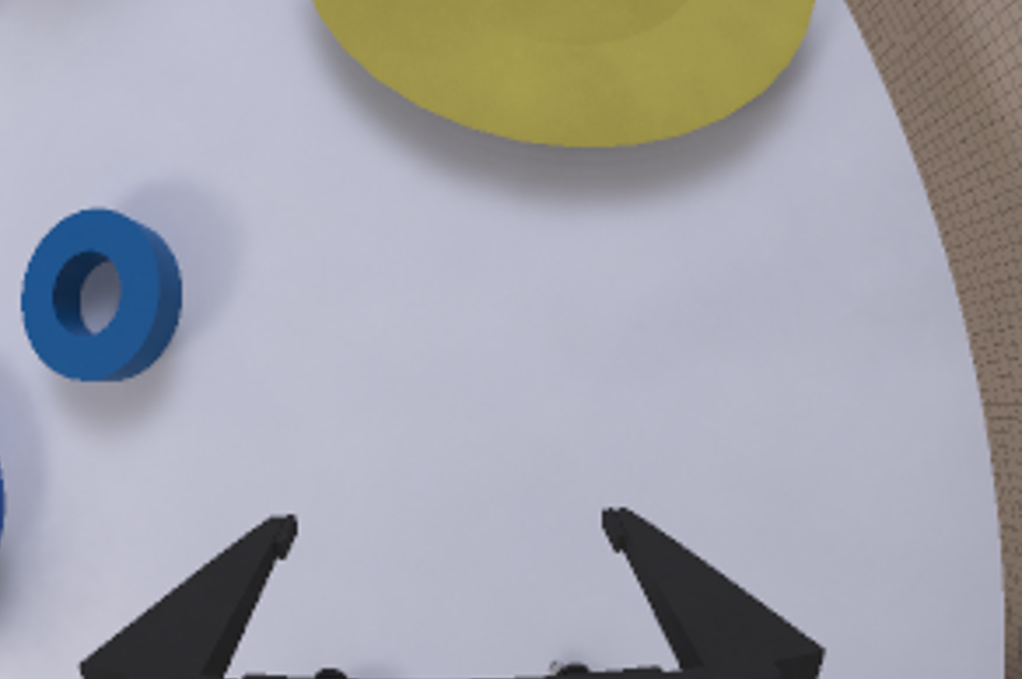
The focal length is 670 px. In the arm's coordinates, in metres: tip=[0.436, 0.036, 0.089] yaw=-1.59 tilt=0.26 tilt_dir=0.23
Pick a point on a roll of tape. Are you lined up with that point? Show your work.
Roll of tape: pixel (64, 281)
Going straight down, the gripper lands at: (461, 485)
Offset right in the image: about -0.150 m
Offset up in the image: about 0.074 m
Image right, in the arm's axes = (cos(yaw), sin(yaw)) = (cos(-1.59), sin(-1.59)) = (-0.019, -1.000)
Image up, in the arm's axes = (-sin(yaw), cos(yaw)) = (1.000, -0.019)
Move = offset right * image right + offset up * image up = -0.150 * (-0.019, -1.000) + 0.074 * (1.000, -0.019) = (0.077, 0.149) m
Target = tip + move = (0.436, 0.036) + (0.077, 0.149) = (0.513, 0.185) m
Distance to move = sqrt(0.077^2 + 0.149^2) = 0.168 m
Lined up (within 0.02 m)? 0.168 >= 0.02, so no
